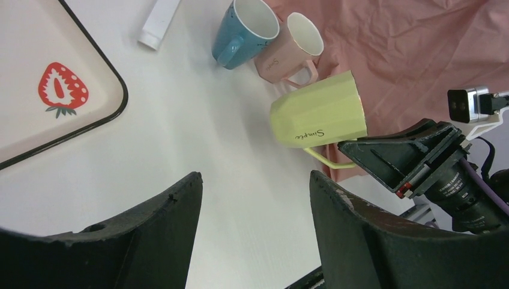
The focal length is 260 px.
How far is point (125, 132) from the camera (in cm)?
32.1
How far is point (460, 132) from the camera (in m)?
0.28
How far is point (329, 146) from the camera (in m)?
0.49
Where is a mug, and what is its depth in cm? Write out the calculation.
Location: (318, 118)
Endpoints: (280, 142), (363, 115)
Size in the image = √((363 − 280)² + (142 − 115)²) = 87 px
Physical size ≈ 10.3 cm
Distance = focal length × physical size / size in the image = 260 × 10.3 / 87 = 30.8 cm
